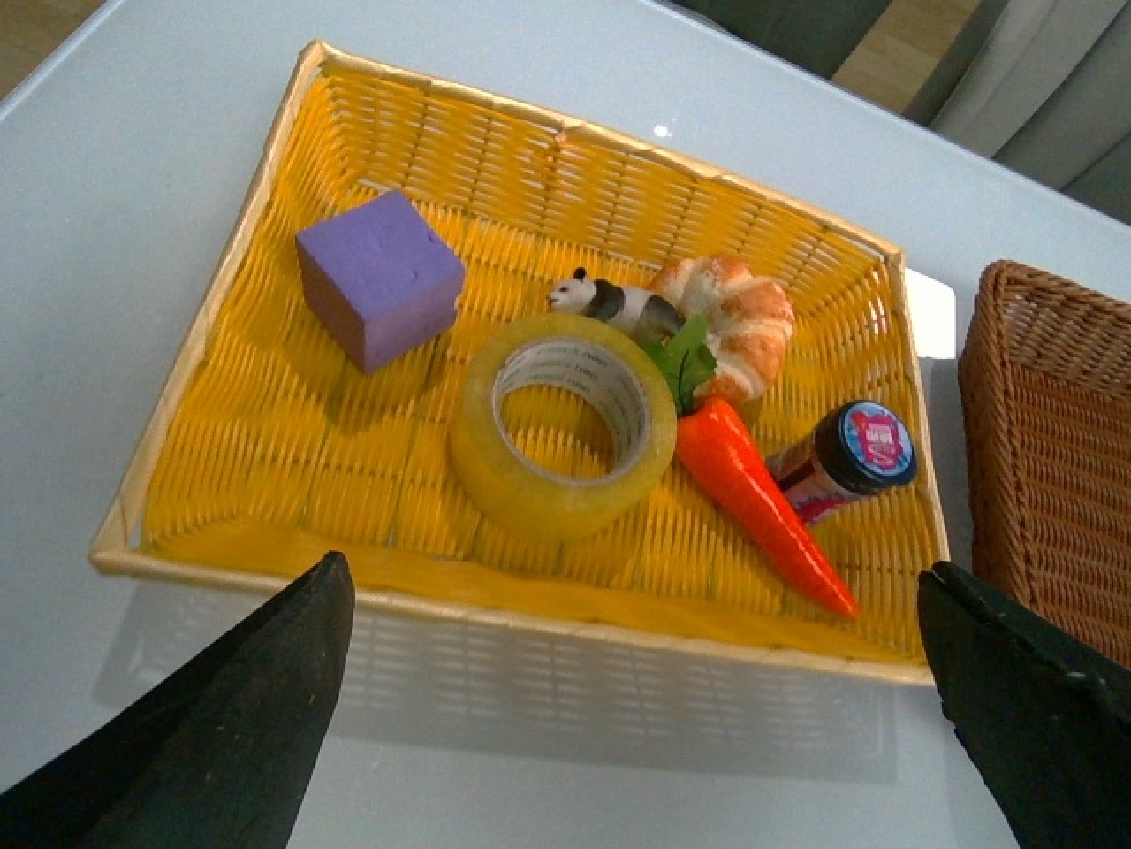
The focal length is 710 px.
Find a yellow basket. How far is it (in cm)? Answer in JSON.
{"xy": [276, 458], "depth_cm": 34.1}
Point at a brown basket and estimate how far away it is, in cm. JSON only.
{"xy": [1047, 358], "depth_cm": 52.4}
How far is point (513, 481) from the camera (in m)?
0.32
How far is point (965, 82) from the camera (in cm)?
83.7
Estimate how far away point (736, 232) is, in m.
0.45
